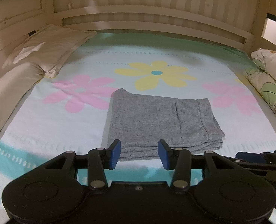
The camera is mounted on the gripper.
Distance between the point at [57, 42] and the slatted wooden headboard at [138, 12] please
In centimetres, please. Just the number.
68.5

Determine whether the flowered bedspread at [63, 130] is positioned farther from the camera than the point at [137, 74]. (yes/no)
no

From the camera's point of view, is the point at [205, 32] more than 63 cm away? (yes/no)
yes

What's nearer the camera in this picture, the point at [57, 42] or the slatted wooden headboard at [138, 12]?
point at [57, 42]

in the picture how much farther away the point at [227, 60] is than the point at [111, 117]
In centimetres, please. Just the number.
47.0

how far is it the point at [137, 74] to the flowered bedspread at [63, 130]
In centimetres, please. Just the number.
37.9

